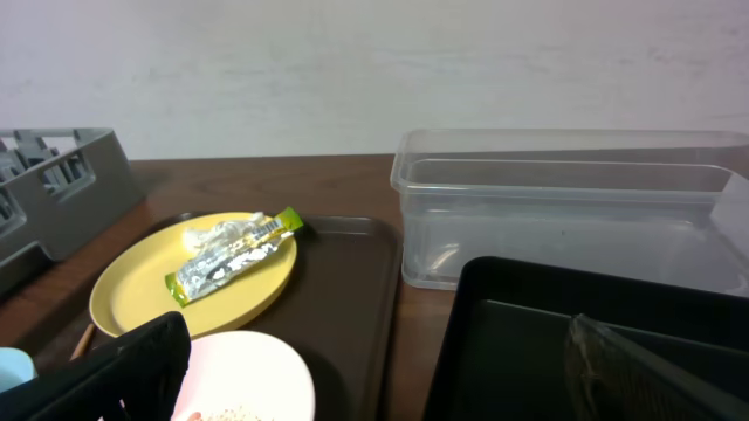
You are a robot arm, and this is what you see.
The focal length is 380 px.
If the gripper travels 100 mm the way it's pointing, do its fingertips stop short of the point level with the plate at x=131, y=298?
Yes
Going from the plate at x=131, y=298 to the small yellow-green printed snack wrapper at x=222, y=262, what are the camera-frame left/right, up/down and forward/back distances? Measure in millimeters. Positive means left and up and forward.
(-84, 34, 3)
